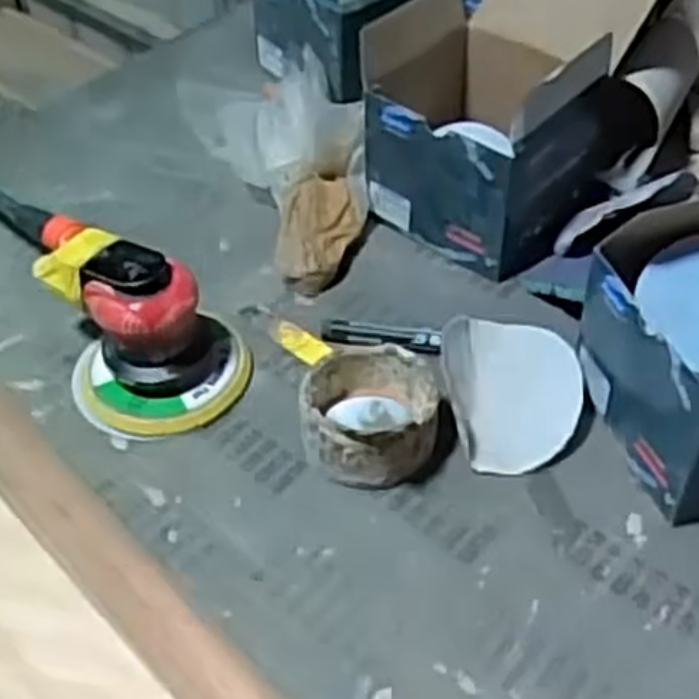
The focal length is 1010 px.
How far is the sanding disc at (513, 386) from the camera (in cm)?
63.8
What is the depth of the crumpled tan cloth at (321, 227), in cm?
76.0
